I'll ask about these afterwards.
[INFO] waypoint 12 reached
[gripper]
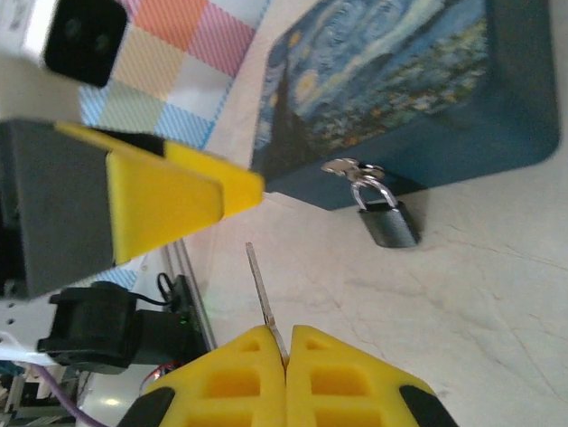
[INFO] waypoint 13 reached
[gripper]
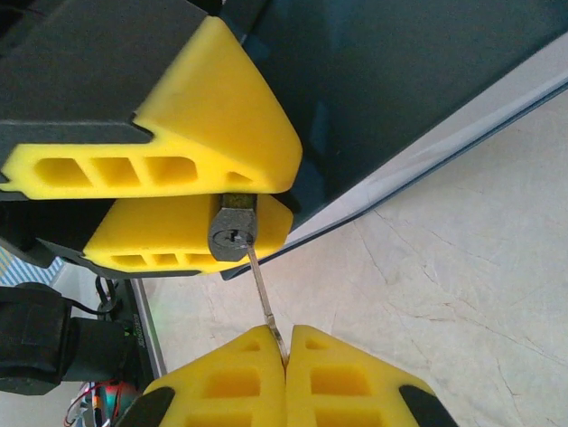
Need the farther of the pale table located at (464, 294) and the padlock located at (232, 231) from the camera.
The pale table
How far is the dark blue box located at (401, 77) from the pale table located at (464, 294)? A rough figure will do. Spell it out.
One hundred fifty-eight millimetres
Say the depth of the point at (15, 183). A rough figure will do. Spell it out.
Seventy-five millimetres
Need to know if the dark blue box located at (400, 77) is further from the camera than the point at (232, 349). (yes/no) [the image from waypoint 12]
Yes
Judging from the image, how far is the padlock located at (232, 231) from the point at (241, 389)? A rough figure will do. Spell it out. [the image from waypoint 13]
Forty millimetres
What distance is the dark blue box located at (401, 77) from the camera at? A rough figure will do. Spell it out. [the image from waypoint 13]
Seventy-eight millimetres
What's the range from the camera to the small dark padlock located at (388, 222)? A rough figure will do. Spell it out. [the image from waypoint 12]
Two hundred eleven millimetres
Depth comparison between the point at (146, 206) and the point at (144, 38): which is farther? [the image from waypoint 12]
The point at (144, 38)
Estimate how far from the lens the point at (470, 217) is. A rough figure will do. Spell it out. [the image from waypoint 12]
One hundred ninety-seven millimetres
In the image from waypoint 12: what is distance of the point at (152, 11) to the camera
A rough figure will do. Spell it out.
Five hundred thirty-six millimetres
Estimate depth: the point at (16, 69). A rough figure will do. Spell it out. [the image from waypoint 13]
Sixty-three millimetres
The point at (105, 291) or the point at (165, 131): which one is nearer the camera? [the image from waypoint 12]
The point at (105, 291)
